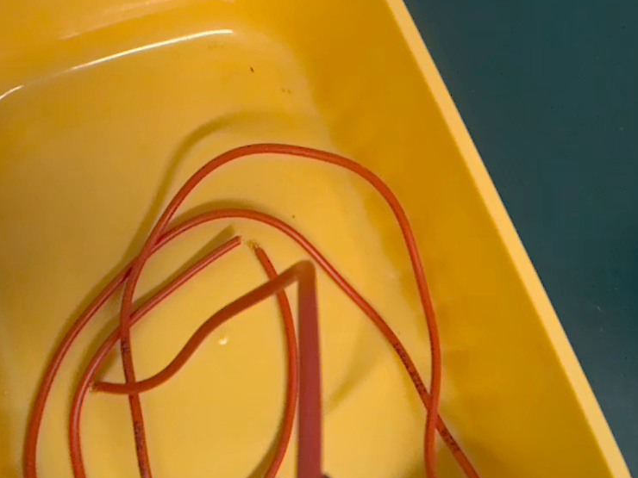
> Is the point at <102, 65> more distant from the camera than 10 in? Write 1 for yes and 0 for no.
0
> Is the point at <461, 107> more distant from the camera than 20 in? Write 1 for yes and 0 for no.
0
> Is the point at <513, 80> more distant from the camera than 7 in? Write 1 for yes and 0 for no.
1
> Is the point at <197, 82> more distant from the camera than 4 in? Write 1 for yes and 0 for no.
1
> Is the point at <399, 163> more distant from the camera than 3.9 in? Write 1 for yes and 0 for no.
1
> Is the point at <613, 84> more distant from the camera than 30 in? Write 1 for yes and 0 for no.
0
